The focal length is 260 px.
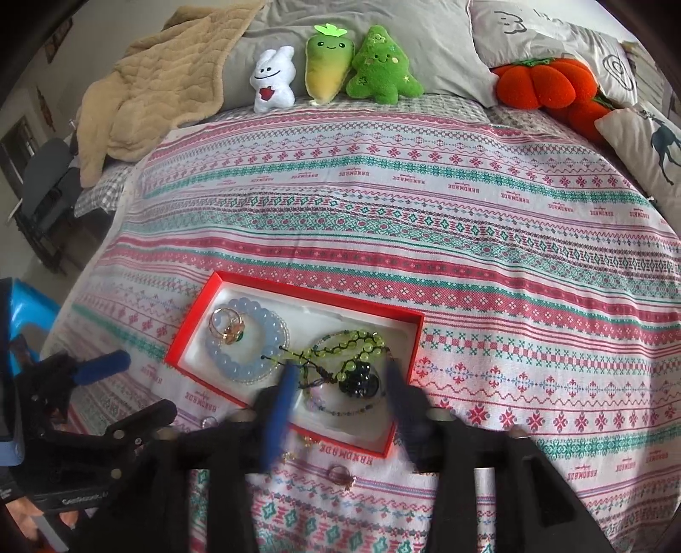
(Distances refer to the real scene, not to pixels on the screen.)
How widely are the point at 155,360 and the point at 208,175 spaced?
335 millimetres

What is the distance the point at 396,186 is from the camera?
0.30 meters

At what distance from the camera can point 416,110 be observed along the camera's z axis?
0.40 meters

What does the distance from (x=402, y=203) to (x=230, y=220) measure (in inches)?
8.44

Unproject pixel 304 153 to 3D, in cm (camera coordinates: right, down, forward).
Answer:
(-5.7, -22.2, 35.3)

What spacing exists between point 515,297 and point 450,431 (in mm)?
189

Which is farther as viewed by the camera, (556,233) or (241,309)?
(556,233)

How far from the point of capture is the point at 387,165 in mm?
313

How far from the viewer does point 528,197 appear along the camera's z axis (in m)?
0.26

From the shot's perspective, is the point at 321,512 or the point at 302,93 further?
the point at 302,93

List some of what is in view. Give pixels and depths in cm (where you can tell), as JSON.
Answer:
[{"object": "green bead bracelet", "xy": [353, 344]}, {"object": "thin beaded chain", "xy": [340, 410]}, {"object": "dark charm", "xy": [359, 380], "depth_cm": 15.3}, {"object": "red box", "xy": [297, 293], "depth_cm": 19.5}]

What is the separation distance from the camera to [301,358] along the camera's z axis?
0.17 m

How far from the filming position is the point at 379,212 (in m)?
0.28

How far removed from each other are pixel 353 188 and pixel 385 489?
0.32 metres

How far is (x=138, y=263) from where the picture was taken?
305 mm

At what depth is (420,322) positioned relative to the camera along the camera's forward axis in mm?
159

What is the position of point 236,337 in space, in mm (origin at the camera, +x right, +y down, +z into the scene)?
(-82, 30, 191)

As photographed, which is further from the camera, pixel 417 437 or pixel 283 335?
pixel 283 335
